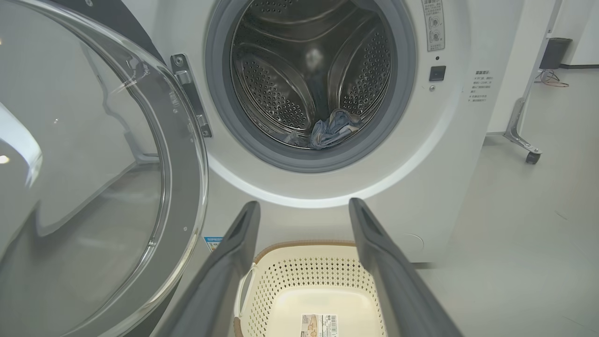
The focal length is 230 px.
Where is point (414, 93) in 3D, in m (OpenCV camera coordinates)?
(0.195, -0.147, 0.390)

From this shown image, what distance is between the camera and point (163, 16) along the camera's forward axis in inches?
12.62

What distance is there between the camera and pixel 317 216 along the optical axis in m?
0.54

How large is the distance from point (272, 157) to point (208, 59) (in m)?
0.21

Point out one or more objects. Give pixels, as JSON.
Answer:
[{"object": "drum", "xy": [281, 80]}, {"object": "washing machine door", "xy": [93, 187]}, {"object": "clothes", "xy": [334, 131]}, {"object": "grey rubber ring", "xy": [402, 93]}]

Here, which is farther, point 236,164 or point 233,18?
point 236,164

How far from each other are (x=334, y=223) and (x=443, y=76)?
14.31 inches

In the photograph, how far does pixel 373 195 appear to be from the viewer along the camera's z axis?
1.627 ft

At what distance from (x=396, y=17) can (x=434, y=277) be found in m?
0.64

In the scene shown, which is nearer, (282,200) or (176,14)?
(176,14)

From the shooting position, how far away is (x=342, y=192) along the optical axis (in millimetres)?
503

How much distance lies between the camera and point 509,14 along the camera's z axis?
299 millimetres

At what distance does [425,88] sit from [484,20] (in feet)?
0.37

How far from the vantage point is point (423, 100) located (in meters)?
0.39

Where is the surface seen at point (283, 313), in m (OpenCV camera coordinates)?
(-0.040, 0.313, 0.525)

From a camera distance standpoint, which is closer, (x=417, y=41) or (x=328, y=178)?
(x=417, y=41)

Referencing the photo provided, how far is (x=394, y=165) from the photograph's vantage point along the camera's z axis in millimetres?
457

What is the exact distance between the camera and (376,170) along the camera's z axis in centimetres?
47.0
